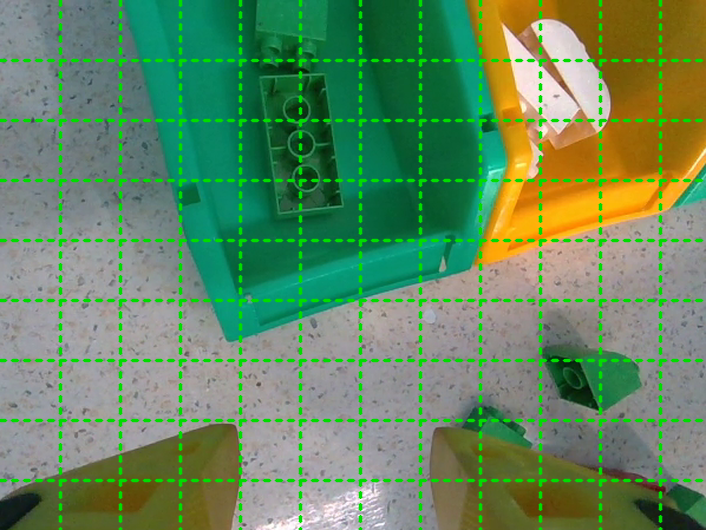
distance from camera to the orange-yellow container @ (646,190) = 22.8 cm
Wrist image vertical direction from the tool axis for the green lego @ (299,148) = up
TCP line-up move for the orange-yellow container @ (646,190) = right: 15.5 cm and up: 1.0 cm
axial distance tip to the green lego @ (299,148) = 15.4 cm
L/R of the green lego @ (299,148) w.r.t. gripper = left
